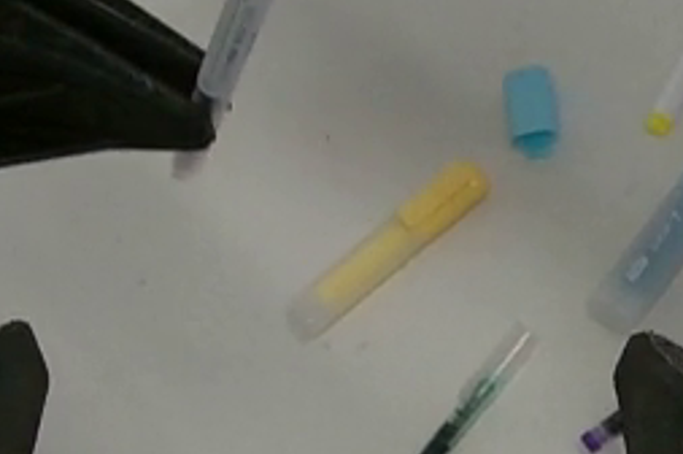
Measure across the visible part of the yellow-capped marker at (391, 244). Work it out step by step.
Physical span ≈ 12.4 cm
Edge pixels: (293, 328), (478, 171)
Apparent span = √((478 − 293)² + (328 − 171)²) = 243 px
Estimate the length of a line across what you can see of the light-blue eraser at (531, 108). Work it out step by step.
Physical span ≈ 4.5 cm
Edge pixels: (527, 69), (537, 157)
Apparent span = √((537 − 527)² + (157 − 69)²) = 89 px
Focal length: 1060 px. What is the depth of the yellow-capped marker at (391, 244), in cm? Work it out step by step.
Depth = focal length × physical span ÷ apparent span = 1060 × 12.4 ÷ 243 = 54.1 cm
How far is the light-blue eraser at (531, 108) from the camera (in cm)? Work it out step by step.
Depth = focal length × physical span ÷ apparent span = 1060 × 4.5 ÷ 89 = 53.6 cm
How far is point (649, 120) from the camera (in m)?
0.513
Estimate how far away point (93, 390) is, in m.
0.576
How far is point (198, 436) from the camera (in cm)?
54.2
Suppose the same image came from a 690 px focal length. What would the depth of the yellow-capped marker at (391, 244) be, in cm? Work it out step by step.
Depth = focal length × physical span ÷ apparent span = 690 × 12.4 ÷ 243 = 35.2 cm
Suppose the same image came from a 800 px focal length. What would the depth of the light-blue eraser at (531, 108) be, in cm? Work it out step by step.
Depth = focal length × physical span ÷ apparent span = 800 × 4.5 ÷ 89 = 40.4 cm
